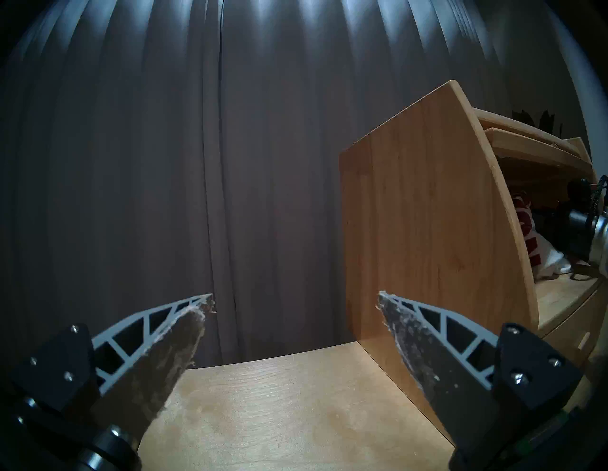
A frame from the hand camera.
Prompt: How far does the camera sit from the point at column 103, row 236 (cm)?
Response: 80.7 cm.

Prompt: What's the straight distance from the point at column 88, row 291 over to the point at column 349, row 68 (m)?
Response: 1.519 m.

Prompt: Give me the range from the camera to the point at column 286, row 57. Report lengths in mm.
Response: 971 mm.

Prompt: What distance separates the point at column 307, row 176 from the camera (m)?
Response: 1.005 m.

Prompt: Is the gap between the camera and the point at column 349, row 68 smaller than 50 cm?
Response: No.

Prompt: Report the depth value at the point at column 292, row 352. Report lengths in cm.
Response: 101.3 cm.

